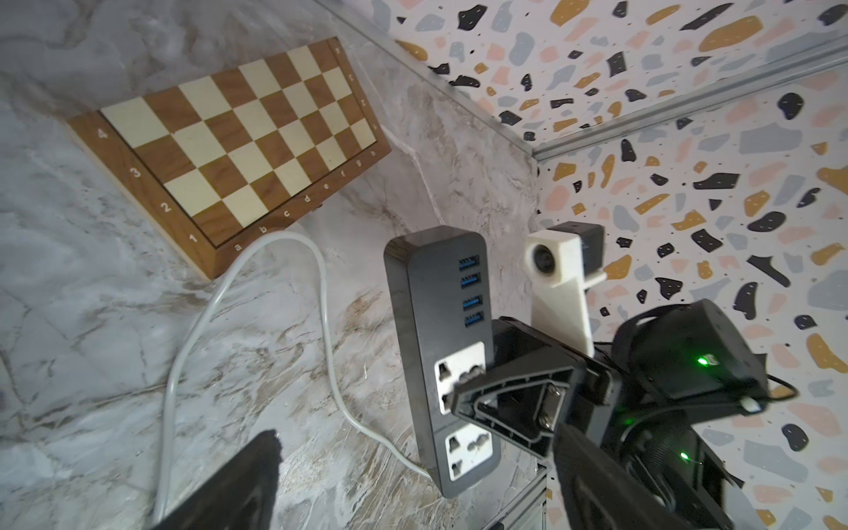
[INFO] closer object to fingertips the wooden chessboard at (231, 151) vs the power strip at (437, 266): the power strip
